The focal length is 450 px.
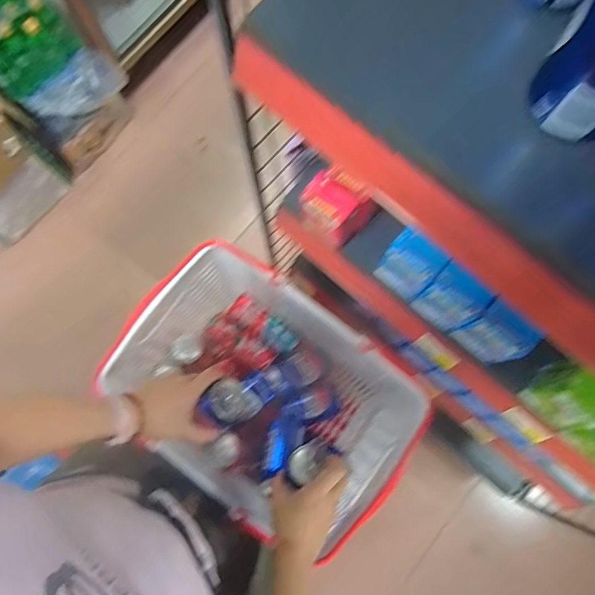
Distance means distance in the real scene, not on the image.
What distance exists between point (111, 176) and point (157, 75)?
38.4cm

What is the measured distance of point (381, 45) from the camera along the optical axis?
52.8cm

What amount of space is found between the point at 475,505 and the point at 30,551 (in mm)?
1283

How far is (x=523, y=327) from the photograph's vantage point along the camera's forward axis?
0.510 meters

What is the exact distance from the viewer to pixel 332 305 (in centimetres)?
95.2

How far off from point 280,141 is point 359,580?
1308 mm

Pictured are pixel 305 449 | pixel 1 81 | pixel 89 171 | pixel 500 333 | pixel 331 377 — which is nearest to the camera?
pixel 500 333

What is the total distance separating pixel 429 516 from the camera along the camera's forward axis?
1309mm

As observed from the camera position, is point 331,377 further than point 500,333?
Yes

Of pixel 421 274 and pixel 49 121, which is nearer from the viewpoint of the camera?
pixel 421 274

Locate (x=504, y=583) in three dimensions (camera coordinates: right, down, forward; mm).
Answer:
(717, 993, 1510)

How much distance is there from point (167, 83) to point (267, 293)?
1.043 meters

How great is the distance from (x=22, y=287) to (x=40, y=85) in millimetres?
625

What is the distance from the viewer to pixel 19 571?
219 mm

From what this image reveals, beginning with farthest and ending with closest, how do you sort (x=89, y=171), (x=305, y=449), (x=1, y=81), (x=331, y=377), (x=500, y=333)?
(x=89, y=171) → (x=1, y=81) → (x=331, y=377) → (x=305, y=449) → (x=500, y=333)

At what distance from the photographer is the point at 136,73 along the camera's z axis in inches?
63.65

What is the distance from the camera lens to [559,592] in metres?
1.476

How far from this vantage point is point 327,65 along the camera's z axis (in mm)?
531

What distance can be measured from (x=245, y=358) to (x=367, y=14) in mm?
557

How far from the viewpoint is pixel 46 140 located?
52.09 inches

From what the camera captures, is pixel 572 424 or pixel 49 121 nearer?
pixel 572 424

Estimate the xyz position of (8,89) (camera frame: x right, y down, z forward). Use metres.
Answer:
(-0.772, -0.553, 1.221)

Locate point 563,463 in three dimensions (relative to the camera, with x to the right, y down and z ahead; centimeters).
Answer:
(50.1, 31.5, 83.6)
